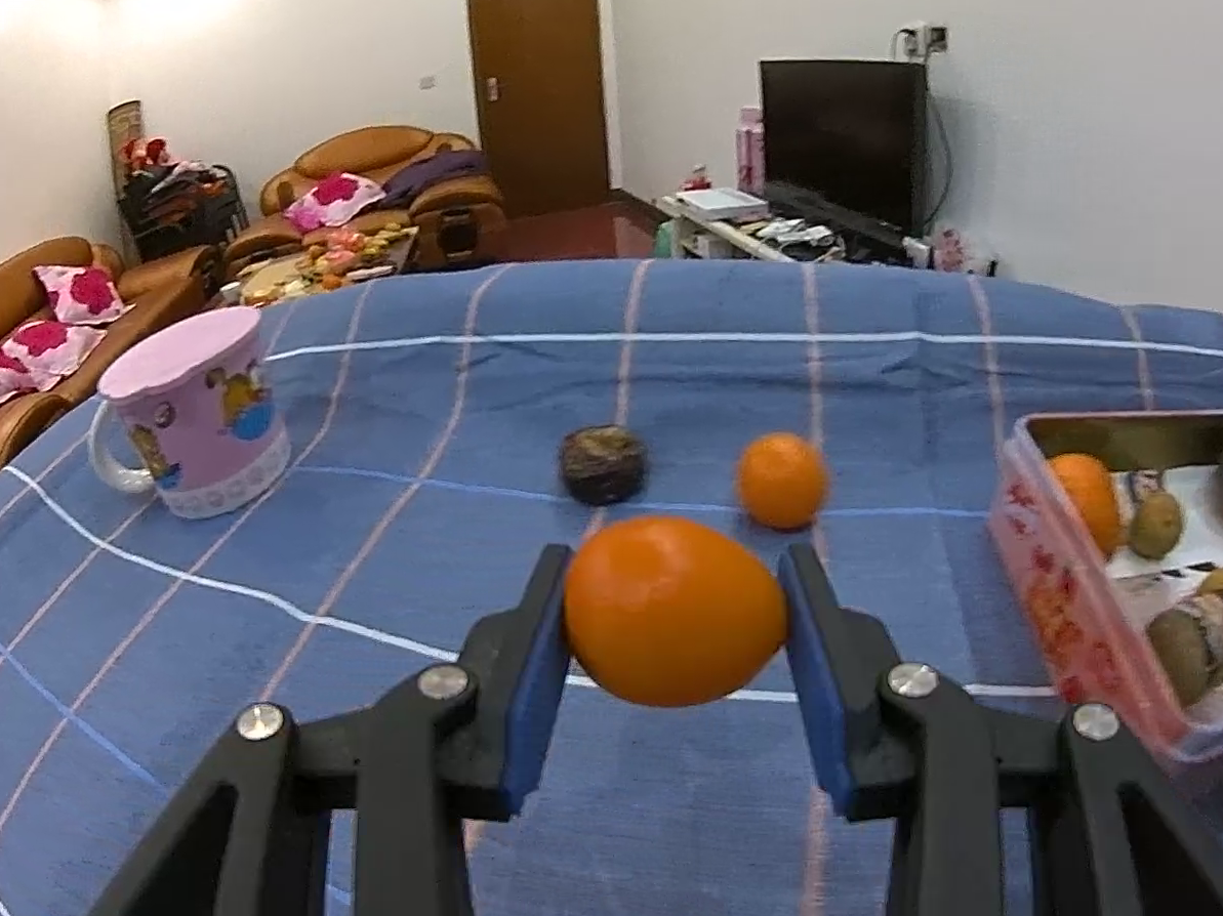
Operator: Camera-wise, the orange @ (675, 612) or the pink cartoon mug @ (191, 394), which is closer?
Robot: the orange
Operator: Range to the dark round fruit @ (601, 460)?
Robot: 25.9 centimetres
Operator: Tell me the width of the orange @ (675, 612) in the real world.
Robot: 3.6 centimetres
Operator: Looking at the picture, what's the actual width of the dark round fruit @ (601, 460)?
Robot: 3.7 centimetres
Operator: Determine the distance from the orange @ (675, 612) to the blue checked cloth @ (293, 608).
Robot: 19.1 centimetres
